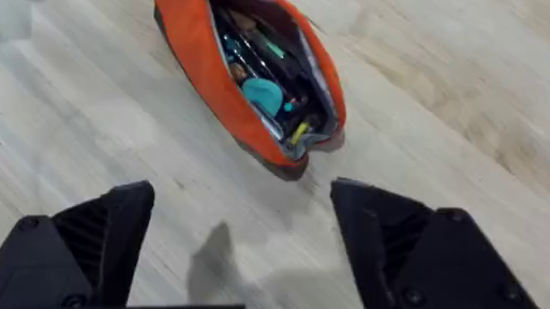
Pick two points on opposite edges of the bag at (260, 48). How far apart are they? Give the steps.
Physical size ~ 10.4 cm
Endpoints: (197, 91), (305, 19)
Size in pixels = sqrt((305 - 197)**2 + (91 - 19)**2) = 130 px
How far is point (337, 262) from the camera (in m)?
0.349
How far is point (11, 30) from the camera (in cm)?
43.0
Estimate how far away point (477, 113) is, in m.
0.364
